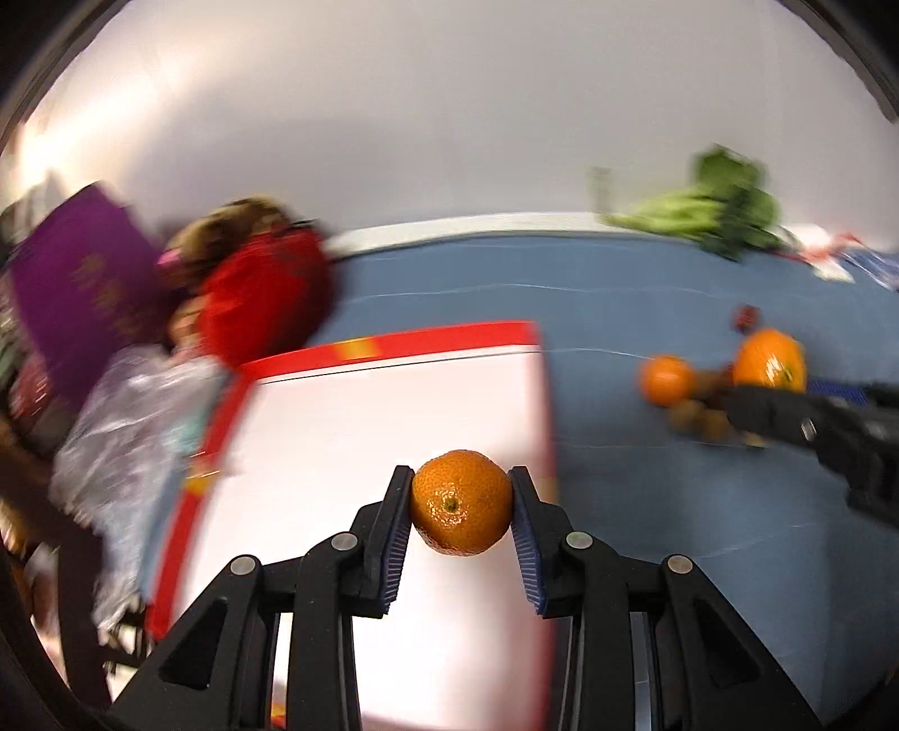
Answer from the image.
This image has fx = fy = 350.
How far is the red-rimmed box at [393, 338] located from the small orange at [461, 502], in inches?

6.9 in

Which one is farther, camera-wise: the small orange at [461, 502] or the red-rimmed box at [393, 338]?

The red-rimmed box

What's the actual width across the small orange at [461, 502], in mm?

30 mm

